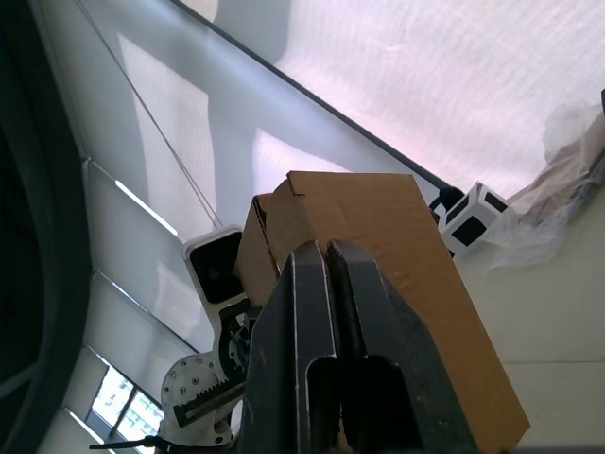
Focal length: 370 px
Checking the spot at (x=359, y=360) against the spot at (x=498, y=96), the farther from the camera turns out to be the spot at (x=498, y=96).
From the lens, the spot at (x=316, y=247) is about 10 cm away.
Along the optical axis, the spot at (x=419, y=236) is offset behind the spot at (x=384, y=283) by 6 cm.
